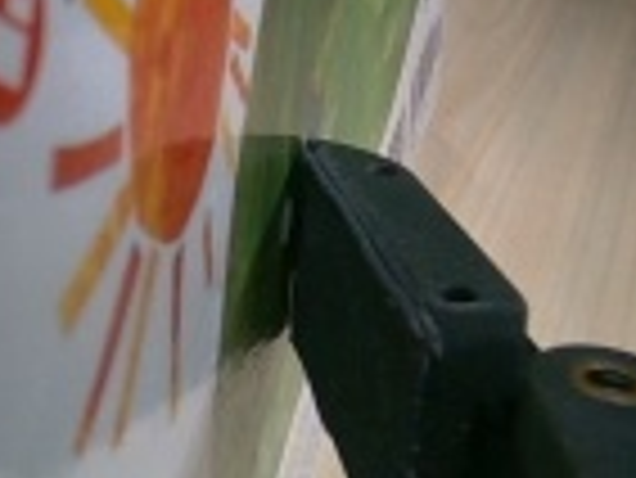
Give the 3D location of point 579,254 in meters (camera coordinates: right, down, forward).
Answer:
(0.057, 0.003, 0.242)

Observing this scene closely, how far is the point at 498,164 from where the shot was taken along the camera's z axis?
24.5cm

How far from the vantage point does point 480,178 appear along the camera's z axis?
0.239m

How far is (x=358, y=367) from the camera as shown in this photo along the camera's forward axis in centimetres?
8.7

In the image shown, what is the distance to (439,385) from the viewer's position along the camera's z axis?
7.5cm

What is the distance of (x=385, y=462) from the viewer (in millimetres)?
82

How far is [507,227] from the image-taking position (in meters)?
0.235

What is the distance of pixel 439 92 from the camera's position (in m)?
0.248

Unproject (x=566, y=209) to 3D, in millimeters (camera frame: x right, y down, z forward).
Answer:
(56, -7, 249)

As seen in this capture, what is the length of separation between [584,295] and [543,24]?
88 millimetres

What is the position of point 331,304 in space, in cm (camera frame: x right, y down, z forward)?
(0.1, 0.6, 9.2)

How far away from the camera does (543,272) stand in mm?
233

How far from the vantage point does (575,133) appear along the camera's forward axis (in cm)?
26.7
